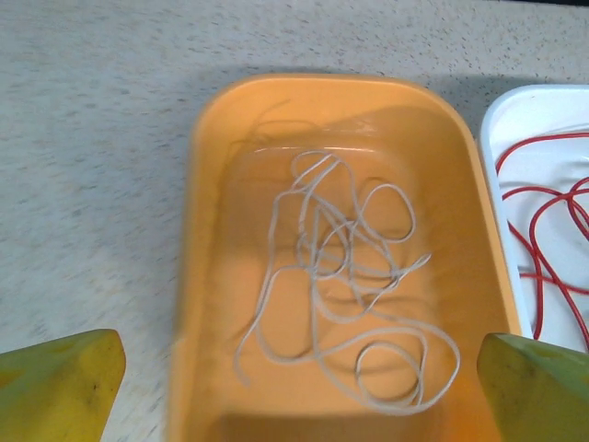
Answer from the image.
**How far does the orange bin @ (189, 276) lie from the point of view of this shot? Tell me briefly.**
Close to 17.0 cm.

**Which one's further back, the spot at (374, 50) or the spot at (467, 294)? Answer in a sentence.**
The spot at (374, 50) lies farther out.

**Report the depth value at the spot at (547, 336). Answer in a sentence.**
That's 23.1 cm.

**what depth is the spot at (153, 63) at
Tell me briefly.**
Approximately 29.3 cm.

**Compute the depth of the spot at (432, 157) in camera coordinates. Answer in a sentence.**
I'd estimate 23.7 cm.

